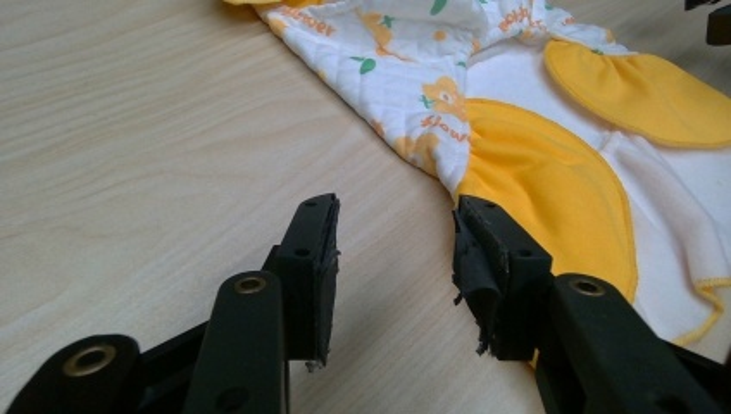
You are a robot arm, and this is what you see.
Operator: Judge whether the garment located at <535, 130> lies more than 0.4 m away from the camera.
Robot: No.
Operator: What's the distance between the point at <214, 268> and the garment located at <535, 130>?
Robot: About 0.159 m.
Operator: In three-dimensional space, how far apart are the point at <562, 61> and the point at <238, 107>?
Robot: About 0.187 m.
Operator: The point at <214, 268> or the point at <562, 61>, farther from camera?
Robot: The point at <562, 61>.
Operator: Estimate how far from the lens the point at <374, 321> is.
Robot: About 0.129 m.
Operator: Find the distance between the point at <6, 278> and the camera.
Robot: About 0.116 m.
